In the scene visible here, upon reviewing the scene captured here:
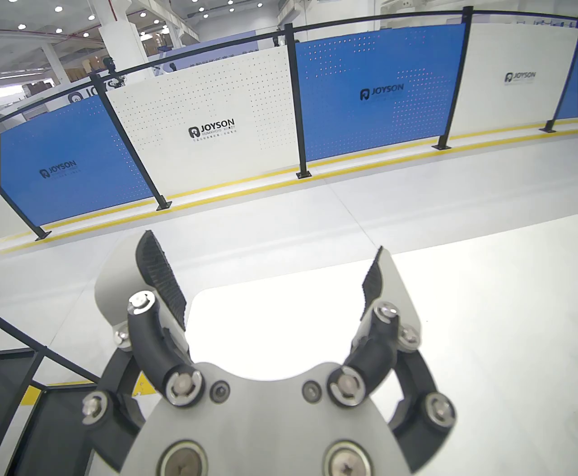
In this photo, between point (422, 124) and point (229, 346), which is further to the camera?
point (422, 124)

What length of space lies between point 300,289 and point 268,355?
0.453 ft

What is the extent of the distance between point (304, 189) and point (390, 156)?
3.135 ft

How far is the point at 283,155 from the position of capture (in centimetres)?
203.4

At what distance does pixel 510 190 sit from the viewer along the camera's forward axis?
146.3 cm

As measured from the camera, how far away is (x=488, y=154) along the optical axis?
1856 millimetres

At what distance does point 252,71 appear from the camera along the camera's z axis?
158.7cm

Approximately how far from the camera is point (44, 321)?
1337mm

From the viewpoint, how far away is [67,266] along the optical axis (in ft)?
5.611

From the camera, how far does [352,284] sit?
42.1 cm

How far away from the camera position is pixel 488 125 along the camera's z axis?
2.082m

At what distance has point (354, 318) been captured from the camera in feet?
1.217

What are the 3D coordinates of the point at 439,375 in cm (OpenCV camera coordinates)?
(23.3, 18.9, 28.5)

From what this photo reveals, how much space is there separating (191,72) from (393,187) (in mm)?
1791

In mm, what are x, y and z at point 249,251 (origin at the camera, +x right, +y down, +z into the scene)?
(-162, 76, 1486)

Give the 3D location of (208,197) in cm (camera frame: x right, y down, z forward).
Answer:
(-62.8, -41.6, 207.9)

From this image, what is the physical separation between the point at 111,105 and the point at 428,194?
2534 mm

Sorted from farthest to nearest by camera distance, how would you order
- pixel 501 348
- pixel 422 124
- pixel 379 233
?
pixel 422 124, pixel 379 233, pixel 501 348

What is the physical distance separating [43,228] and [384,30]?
12.121 ft

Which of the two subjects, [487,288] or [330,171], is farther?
[330,171]

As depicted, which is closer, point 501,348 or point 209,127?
point 501,348

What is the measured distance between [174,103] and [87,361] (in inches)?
72.35

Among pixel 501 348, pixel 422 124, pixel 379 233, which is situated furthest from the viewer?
pixel 422 124
